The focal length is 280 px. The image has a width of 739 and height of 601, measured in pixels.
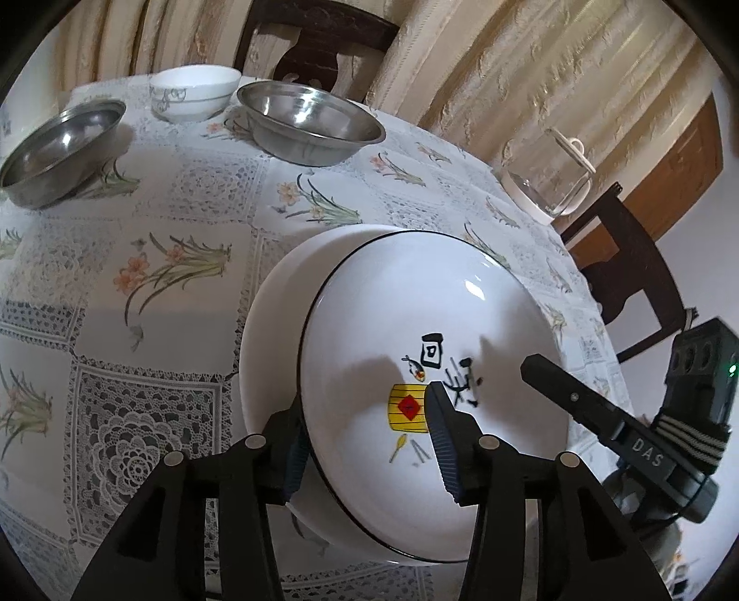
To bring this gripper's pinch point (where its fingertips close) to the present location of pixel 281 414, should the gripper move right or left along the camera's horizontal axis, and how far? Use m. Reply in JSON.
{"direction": "left", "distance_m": 0.030}

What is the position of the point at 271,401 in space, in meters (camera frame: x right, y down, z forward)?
(-0.038, 0.034, 0.102)

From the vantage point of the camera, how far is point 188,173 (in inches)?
7.33

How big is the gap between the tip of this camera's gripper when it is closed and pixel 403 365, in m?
0.026

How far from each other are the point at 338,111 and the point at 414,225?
0.578 feet

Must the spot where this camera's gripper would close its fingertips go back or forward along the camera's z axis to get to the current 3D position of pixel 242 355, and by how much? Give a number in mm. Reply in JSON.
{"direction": "back", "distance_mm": 24}

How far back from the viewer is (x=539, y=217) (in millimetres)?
488

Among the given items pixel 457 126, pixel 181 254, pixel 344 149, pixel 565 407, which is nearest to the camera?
pixel 565 407

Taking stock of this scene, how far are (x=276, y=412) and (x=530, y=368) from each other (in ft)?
0.435

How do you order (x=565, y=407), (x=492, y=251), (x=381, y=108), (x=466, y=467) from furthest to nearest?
(x=381, y=108)
(x=492, y=251)
(x=565, y=407)
(x=466, y=467)

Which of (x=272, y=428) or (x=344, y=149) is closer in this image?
(x=272, y=428)

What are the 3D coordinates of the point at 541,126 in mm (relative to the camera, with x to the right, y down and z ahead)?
(495, -541, 579)

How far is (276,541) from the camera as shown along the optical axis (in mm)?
98

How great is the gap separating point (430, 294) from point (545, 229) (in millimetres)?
517

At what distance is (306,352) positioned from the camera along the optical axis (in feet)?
0.338

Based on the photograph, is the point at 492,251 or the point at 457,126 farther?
the point at 457,126

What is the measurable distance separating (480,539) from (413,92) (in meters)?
0.739

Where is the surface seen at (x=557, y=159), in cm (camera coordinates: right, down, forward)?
(38.5, -31.6, 42.7)

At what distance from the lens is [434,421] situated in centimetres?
9.7

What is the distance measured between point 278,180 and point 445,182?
0.838 ft

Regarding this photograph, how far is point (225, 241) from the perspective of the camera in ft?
0.559

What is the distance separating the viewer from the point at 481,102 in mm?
640

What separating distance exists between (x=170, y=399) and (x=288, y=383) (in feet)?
0.226

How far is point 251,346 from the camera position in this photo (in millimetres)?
109

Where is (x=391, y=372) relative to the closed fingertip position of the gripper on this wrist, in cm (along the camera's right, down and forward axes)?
(1.1, -0.5, 1.2)

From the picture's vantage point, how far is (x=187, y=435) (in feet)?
0.353

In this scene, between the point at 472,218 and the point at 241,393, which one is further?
the point at 472,218
